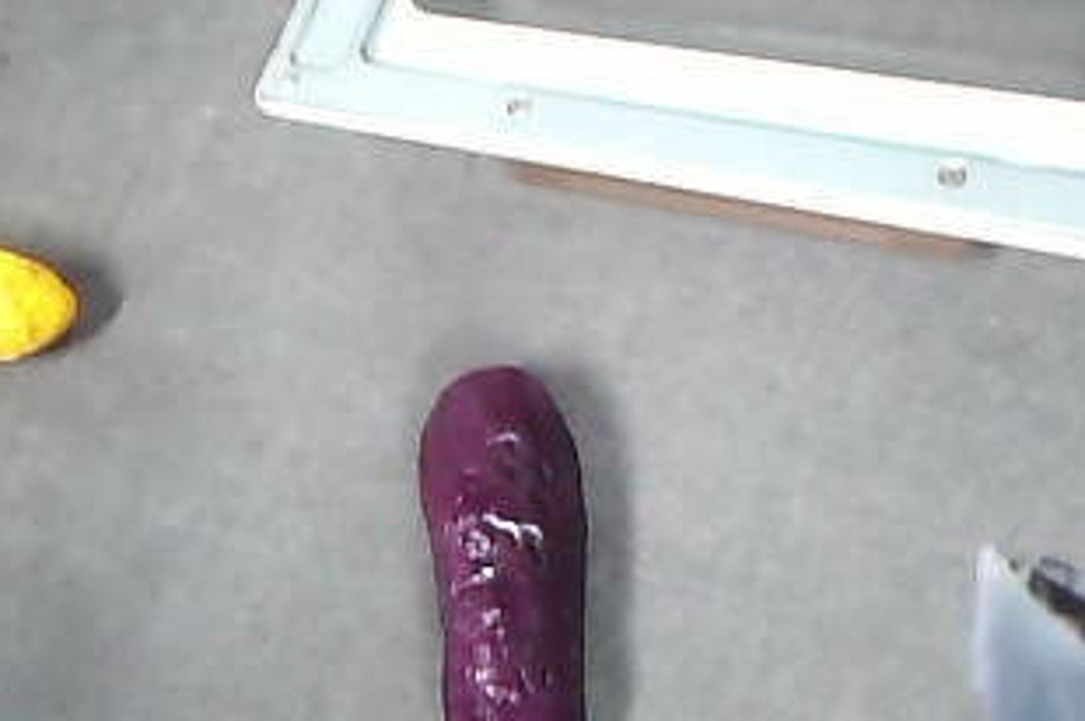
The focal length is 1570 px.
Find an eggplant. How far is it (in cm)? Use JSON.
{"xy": [505, 502], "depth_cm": 41.5}
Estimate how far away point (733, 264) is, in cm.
46.1
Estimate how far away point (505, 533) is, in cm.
41.1
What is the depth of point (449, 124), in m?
0.454
